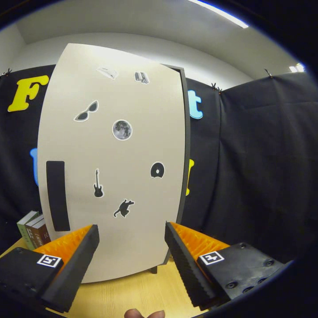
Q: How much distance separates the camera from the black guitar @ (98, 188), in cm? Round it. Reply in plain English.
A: The range from the camera to the black guitar @ (98, 188) is 27 centimetres.
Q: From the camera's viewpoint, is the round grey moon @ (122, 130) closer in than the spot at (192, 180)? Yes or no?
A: Yes
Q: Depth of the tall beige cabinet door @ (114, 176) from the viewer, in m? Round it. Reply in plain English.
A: Seen from the camera, the tall beige cabinet door @ (114, 176) lies at a depth of 0.29 metres.
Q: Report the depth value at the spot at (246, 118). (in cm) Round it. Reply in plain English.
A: The range from the camera to the spot at (246, 118) is 92 centimetres.
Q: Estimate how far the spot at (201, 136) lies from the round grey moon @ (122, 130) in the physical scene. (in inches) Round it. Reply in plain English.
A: As the crow flies, the round grey moon @ (122, 130) to the spot at (201, 136) is 36 inches.
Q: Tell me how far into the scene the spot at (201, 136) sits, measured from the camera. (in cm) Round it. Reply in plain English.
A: Measured from the camera, the spot at (201, 136) is 110 centimetres away.
